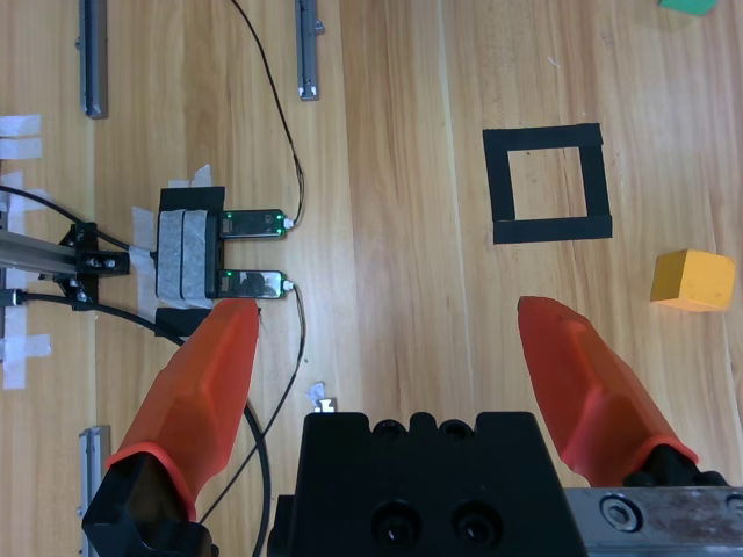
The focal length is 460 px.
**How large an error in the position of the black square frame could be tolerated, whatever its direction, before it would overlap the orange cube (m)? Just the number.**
0.040

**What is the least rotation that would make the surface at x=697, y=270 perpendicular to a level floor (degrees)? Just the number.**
88

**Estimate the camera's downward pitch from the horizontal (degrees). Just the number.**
84

